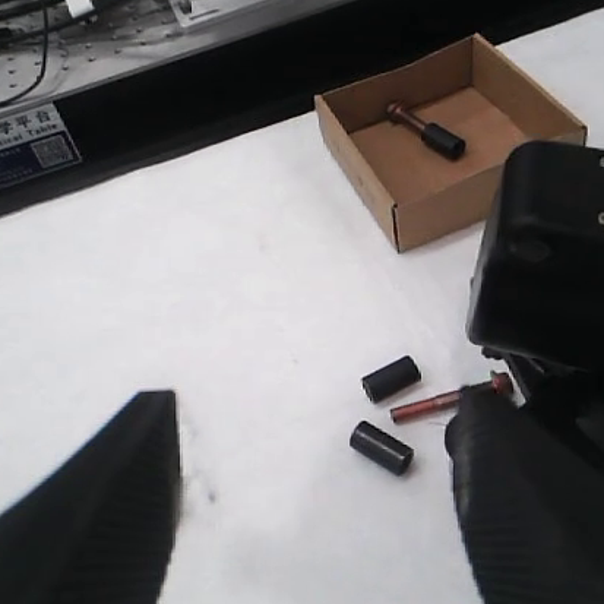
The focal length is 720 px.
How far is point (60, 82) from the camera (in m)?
0.644
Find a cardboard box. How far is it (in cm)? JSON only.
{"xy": [464, 87], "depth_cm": 62.3}
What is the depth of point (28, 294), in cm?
55.0
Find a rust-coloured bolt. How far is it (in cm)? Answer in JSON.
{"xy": [426, 404], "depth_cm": 42.0}
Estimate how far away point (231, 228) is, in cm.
56.1
